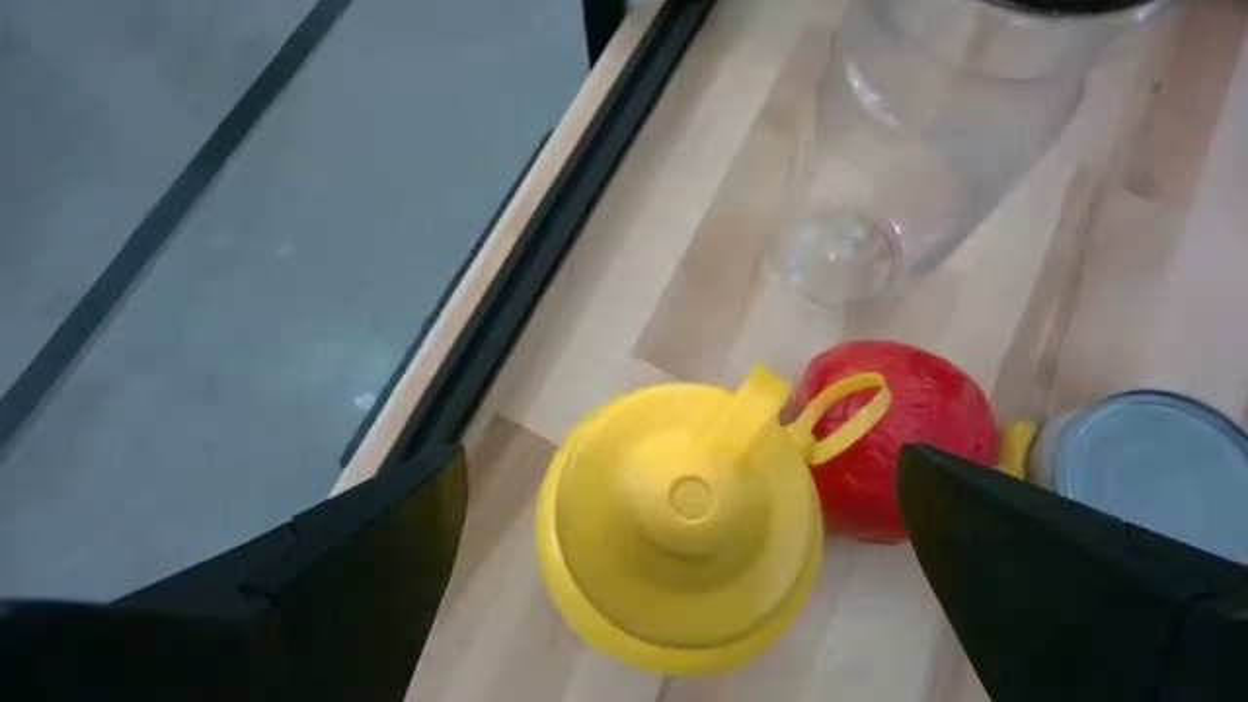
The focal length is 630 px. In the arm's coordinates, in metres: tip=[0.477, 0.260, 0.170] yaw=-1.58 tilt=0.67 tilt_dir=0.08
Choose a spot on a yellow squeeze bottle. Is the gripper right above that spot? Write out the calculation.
Yellow squeeze bottle: at (679, 525)
Where the gripper would land: (688, 467)
Gap right in the image ≈ -0.002 m
Gap up in the image ≈ -0.011 m
Image right, in the arm's axes = (cos(yaw), sin(yaw)) = (cos(-1.58), sin(-1.58)) = (-0.009, -1.000)
Image up, in the arm's axes = (-sin(yaw), cos(yaw)) = (1.000, -0.009)
Move = gap right · image right + gap up · image up = -0.002 · (-0.009, -1.000) + (-0.011) · (1.000, -0.009) = (-0.011, 0.002) m
New position = tip + move = (0.477, 0.260) + (-0.011, 0.002) = (0.466, 0.262) m
Length of the move = √((-0.011)² + 0.002²) = 0.011 m
Lined up (within 0.02 m)? 0.011 < 0.02, so yes
